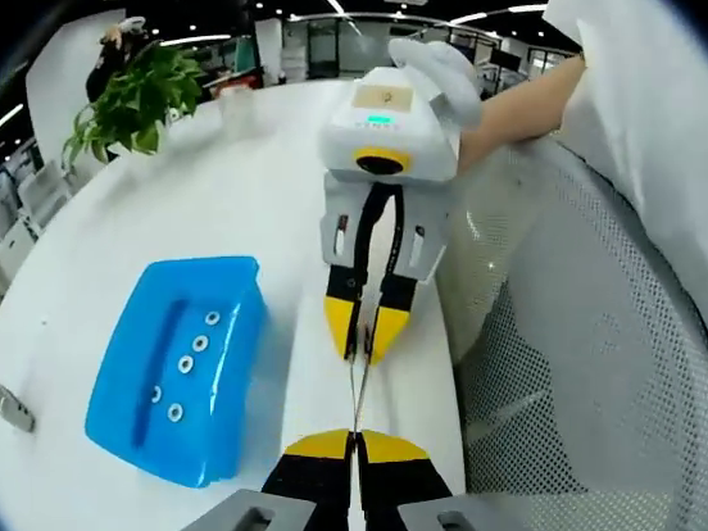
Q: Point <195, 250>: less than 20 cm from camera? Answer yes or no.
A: no
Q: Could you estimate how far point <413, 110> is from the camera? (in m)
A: approximately 0.100 m
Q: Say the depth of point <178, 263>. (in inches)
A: approximately 7.9 in
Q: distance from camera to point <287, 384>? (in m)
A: approximately 0.182 m
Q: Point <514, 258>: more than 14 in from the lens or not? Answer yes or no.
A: no
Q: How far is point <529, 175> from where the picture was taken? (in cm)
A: approximately 21.4 cm
